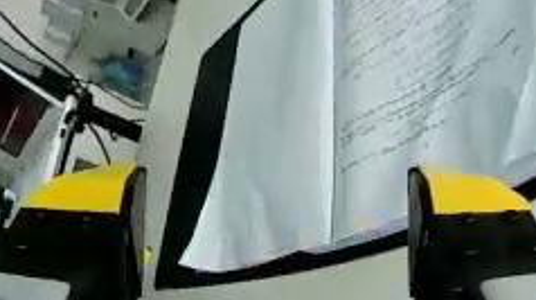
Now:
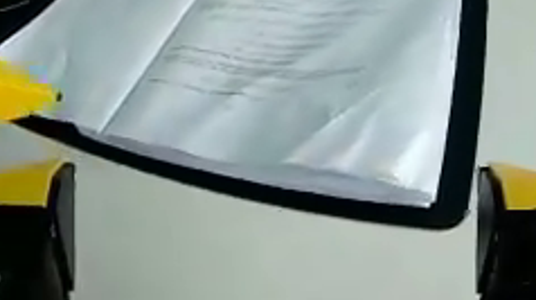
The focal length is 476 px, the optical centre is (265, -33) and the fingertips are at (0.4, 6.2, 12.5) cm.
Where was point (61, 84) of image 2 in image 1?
[270, 222]
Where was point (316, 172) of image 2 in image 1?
out of view
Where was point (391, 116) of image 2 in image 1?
out of view
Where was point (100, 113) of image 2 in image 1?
[318, 226]
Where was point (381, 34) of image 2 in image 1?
out of view
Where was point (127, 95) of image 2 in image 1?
[332, 195]
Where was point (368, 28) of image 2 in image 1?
out of view
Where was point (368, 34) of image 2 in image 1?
out of view
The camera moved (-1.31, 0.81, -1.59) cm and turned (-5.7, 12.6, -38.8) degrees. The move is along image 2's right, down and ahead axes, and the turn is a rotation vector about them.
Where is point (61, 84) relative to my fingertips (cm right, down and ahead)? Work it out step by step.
In image 1: (270, 222)
Lens distortion: too large to triangulate
Estimated depth ≈ 31.2 cm
Right of the camera ≈ -14.5 cm
Down from the camera ≈ 8.4 cm
From the fingertips = (right, down, depth) − fingertips = (-14.5, 8.4, 31.2) − (0.4, 6.2, 12.5) = (-14.9, 2.2, 18.7) cm
Between the fingers? no
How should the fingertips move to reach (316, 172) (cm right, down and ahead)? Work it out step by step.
In image 1: out of view, so can't triangulate
Estimated depth ≈ 19.3 cm
Right of the camera ≈ 2.2 cm
Down from the camera ≈ 8.9 cm
From the fingertips = (right, down, depth) − fingertips = (2.2, 8.9, 19.3) − (0.4, 6.2, 12.5) = (1.8, 2.7, 6.8) cm
Between the fingers? no
